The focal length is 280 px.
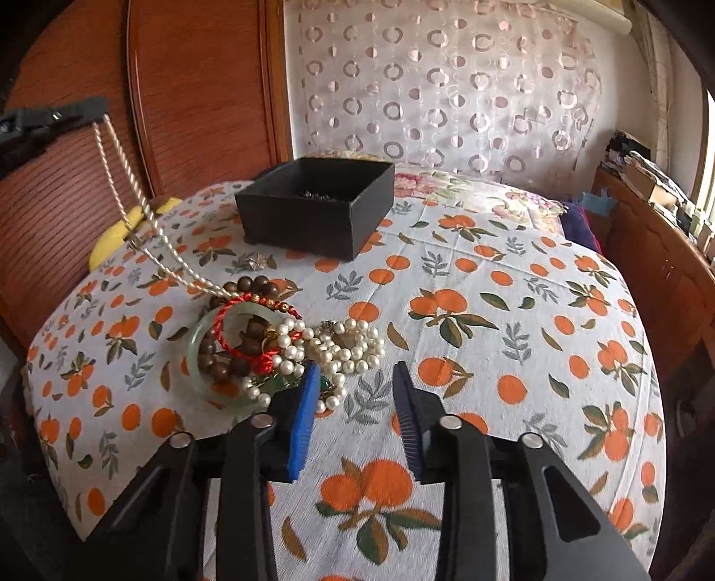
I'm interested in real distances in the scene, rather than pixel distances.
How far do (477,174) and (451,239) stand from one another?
1.932m

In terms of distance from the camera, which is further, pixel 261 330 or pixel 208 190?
pixel 208 190

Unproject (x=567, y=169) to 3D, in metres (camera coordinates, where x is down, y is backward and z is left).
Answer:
(-0.957, -1.375, -1.529)

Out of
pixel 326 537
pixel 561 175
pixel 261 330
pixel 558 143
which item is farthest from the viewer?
pixel 561 175

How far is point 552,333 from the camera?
175 millimetres

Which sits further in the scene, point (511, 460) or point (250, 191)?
point (250, 191)

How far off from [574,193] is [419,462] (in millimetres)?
2299

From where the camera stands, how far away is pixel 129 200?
0.646 metres

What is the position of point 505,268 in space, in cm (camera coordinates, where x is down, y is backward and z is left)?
(-3.1, -23.2, -14.0)

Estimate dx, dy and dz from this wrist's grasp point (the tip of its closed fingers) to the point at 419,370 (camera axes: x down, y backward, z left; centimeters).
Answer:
(0.6, -3.3, -3.8)

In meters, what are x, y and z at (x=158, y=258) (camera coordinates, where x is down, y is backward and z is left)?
(-0.052, -0.271, 0.242)

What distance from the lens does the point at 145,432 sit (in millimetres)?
126

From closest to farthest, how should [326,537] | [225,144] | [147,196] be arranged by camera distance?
[326,537]
[147,196]
[225,144]

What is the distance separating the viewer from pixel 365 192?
0.726ft

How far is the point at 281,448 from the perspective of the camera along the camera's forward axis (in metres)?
0.066

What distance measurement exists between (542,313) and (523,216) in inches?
37.39

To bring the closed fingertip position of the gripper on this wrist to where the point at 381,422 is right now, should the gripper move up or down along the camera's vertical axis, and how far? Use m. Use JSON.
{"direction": "down", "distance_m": 0.029}

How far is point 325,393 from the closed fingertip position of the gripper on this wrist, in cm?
3.2

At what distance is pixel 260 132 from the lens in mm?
1105

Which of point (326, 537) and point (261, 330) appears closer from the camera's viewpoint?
point (326, 537)

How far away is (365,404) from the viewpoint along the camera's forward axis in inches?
5.81

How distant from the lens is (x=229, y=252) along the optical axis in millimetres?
265

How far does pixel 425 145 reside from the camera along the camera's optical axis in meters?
1.783

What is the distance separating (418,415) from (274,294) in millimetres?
153

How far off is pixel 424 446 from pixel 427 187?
1.164 m

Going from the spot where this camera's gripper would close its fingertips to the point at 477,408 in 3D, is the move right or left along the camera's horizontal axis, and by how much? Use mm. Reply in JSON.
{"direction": "right", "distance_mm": 69}

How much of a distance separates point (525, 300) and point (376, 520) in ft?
0.649
